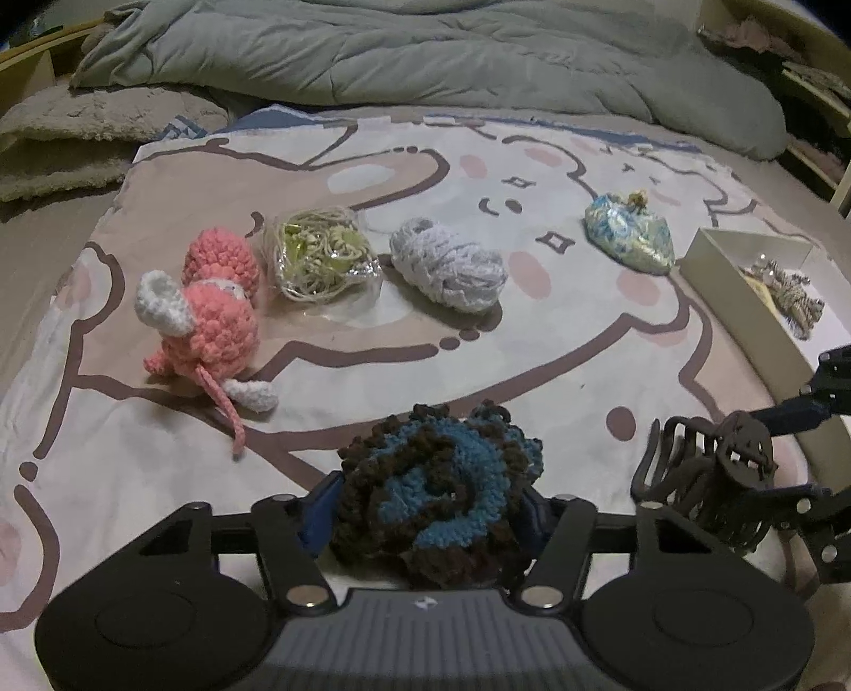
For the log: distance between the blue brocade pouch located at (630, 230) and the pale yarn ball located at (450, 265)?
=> 0.180 m.
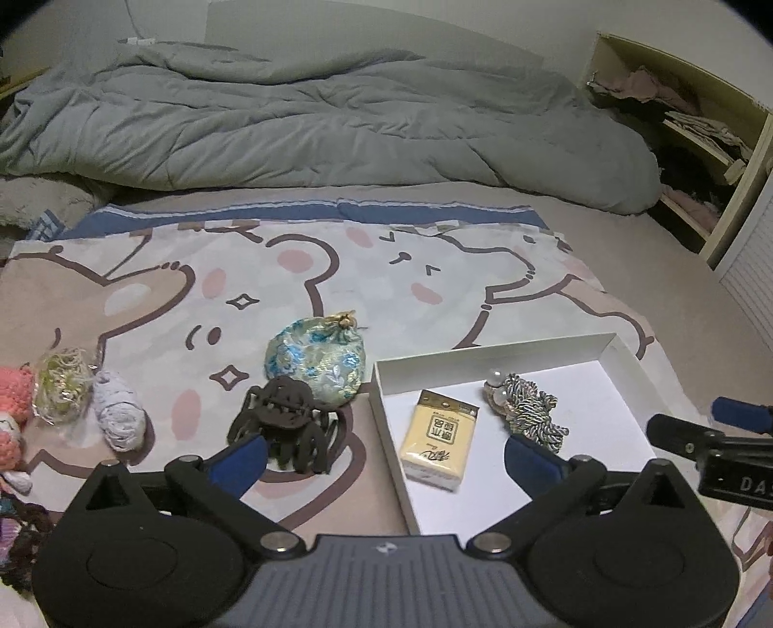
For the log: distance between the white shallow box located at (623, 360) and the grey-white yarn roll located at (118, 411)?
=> 0.536 m.
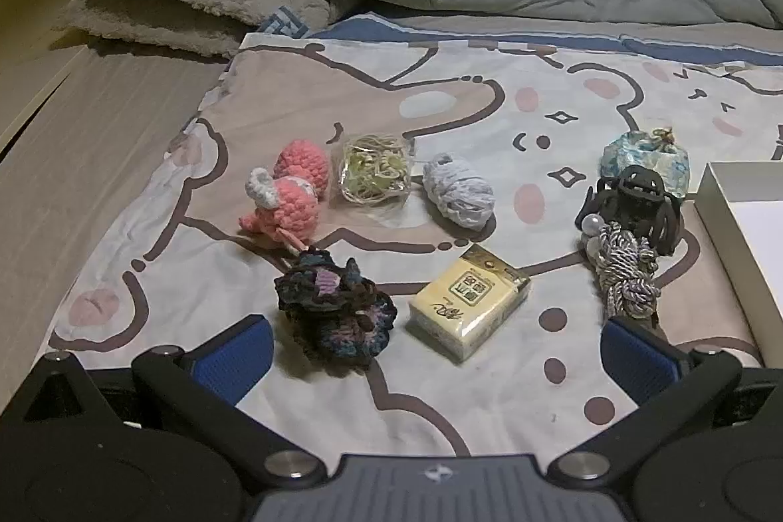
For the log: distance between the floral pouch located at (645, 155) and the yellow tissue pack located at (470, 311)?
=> 0.249 m.
